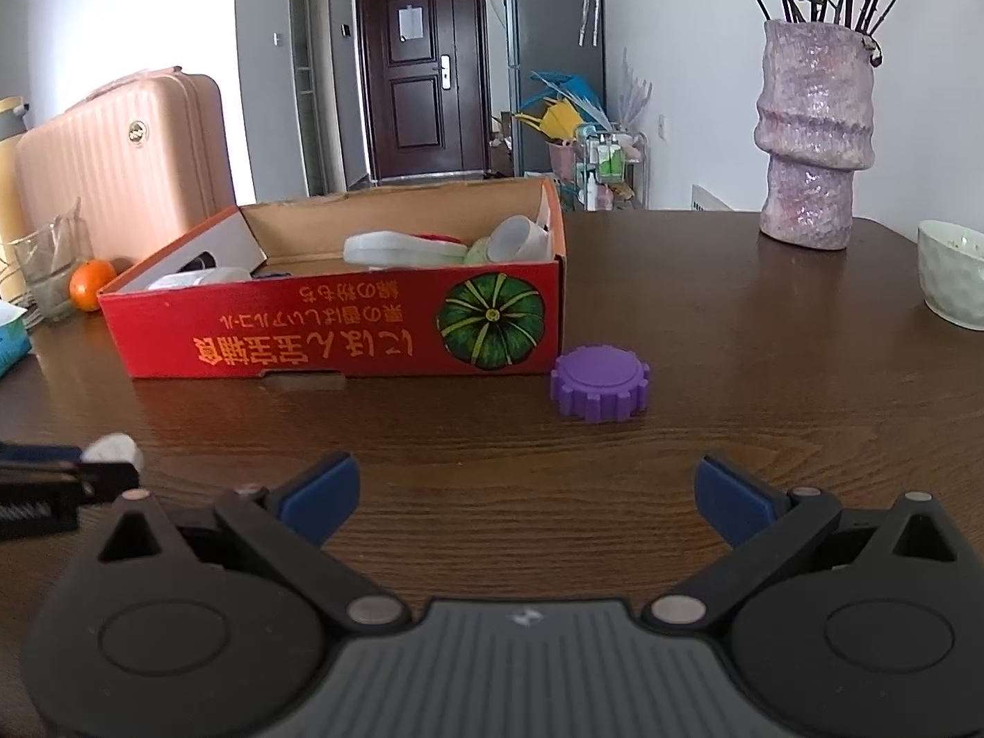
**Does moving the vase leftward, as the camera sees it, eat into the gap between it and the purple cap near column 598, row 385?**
yes

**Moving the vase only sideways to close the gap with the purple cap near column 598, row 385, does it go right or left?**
left

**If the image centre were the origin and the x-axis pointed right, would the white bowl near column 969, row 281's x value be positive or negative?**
positive

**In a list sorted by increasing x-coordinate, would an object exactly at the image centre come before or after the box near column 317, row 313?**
after

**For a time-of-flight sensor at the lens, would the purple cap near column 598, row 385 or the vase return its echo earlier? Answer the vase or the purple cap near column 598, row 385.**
the purple cap

